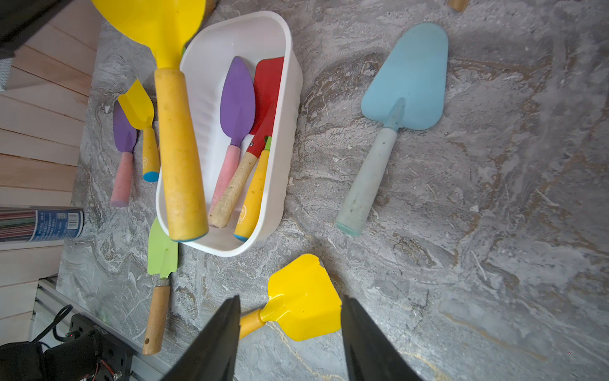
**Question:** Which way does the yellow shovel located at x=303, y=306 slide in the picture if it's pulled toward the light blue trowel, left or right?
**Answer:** right

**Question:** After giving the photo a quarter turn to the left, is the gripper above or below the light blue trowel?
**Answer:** below

